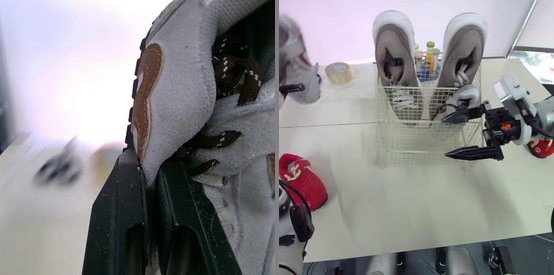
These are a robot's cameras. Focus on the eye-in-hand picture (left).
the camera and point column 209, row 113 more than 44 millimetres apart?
Yes.
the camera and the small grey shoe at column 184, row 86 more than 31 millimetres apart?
Yes.
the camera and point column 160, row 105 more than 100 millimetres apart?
No.
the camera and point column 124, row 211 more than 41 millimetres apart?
Yes.
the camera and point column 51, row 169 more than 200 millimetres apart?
Yes.
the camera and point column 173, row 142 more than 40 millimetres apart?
Yes.
